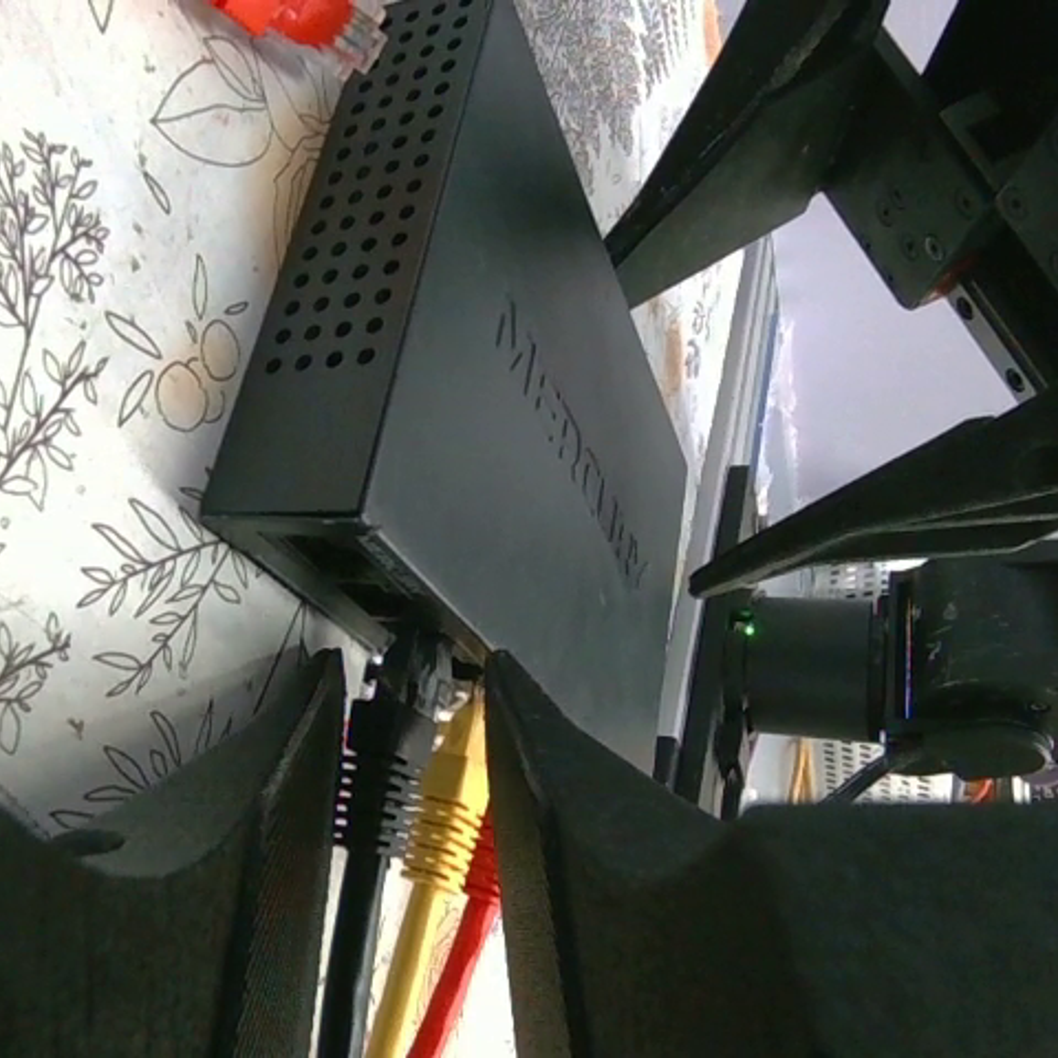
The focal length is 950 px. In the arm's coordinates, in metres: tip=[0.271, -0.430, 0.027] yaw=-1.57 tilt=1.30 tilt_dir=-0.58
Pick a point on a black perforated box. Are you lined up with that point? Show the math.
Black perforated box: at (446, 483)
Where the gripper would land if lowered straight down: (414, 658)
Offset right in the image ≈ -0.011 m, ignoring height (the point only appears right of the landing spot because of the viewpoint)
Offset up in the image ≈ 0.026 m
Image right, in the arm's axes = (cos(yaw), sin(yaw)) = (cos(-1.57), sin(-1.57)) = (0.001, -1.000)
Image up, in the arm's axes = (-sin(yaw), cos(yaw)) = (1.000, 0.001)
Move = offset right × image right + offset up × image up = -0.011 × (0.001, -1.000) + 0.026 × (1.000, 0.001) = (0.026, 0.011) m
Target = tip + move = (0.271, -0.430) + (0.026, 0.011) = (0.297, -0.419) m
Length of the move = √(0.026² + 0.011²) = 0.028 m
Lined up (within 0.02 m)? 0.028 ≥ 0.02, so no
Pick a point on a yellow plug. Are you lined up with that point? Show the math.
Yellow plug: at (446, 827)
Where the gripper would land if lowered straight down: (414, 658)
Offset right in the image ≈ 0.010 m
Offset up in the image ≈ -0.028 m
Image right, in the arm's axes = (cos(yaw), sin(yaw)) = (cos(-1.57), sin(-1.57)) = (0.001, -1.000)
Image up, in the arm's axes = (-sin(yaw), cos(yaw)) = (1.000, 0.001)
Move = offset right × image right + offset up × image up = 0.010 × (0.001, -1.000) + (-0.028) × (1.000, 0.001) = (-0.028, -0.010) m
Target = tip + move = (0.271, -0.430) + (-0.028, -0.010) = (0.243, -0.440) m
Length of the move = √((-0.028)² + (-0.010)²) = 0.030 m
Lined up (within 0.02 m)? 0.030 ≥ 0.02, so no
